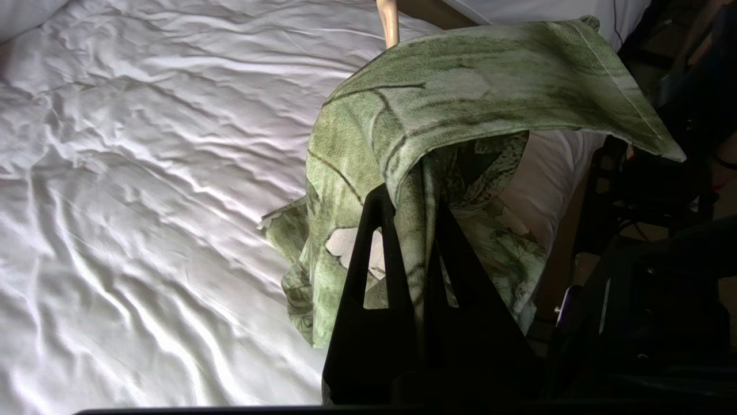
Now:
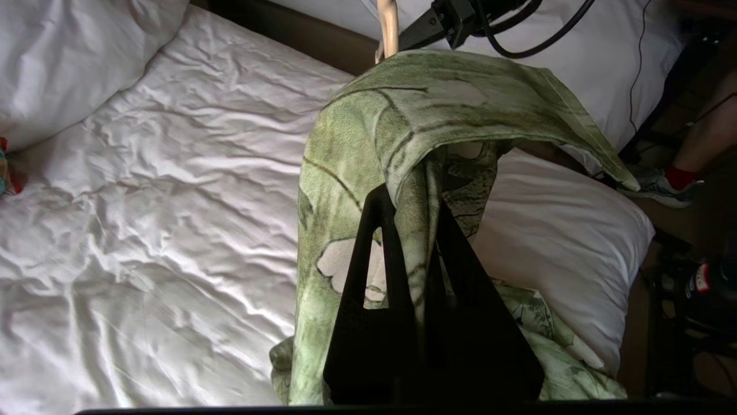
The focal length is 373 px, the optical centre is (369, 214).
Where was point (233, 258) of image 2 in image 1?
[183, 145]
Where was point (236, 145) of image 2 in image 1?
[191, 46]
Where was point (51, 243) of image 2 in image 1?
[11, 134]
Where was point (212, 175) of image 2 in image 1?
[167, 74]
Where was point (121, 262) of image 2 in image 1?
[78, 151]
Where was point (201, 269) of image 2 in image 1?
[152, 155]
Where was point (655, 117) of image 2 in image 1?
[643, 33]
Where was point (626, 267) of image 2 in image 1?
[572, 154]
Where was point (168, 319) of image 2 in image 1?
[119, 195]
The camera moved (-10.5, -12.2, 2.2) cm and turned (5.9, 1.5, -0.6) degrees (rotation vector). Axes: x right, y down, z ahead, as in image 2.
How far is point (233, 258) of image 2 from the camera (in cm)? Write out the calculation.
In image 1: (183, 145)
Lens distortion: small
Corrected for the turn = (183, 145) rotated by (-5.9, -1.5, 0.6) degrees = (174, 181)
Disparity in y = 181 − 258 = -77 px
Pixels from centre = 181 − 214 = -33 px
Depth = (focal length × move down − pixels from centre × move ahead) / disparity = (373 × (-12.2) − (-33) × 2.2) / (-77) = (-4550.6 − (-72.6)) / (-77) = -4478 / (-77) = 58.2 cm
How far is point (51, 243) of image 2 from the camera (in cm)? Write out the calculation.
In image 1: (11, 134)
Lens distortion: small
Corrected for the turn = (11, 134) rotated by (-5.9, -1.5, 0.6) degrees = (-1, 168)
Disparity in y = 168 − 243 = -75 px
Pixels from centre = 168 − 214 = -46 px
Depth = (focal length × move down − pixels from centre × move ahead) / disparity = (373 × (-12.2) − (-46) × 2.2) / (-75) = (-4550.6 − (-101.2)) / (-75) = -4449.4 / (-75) = 59.3 cm
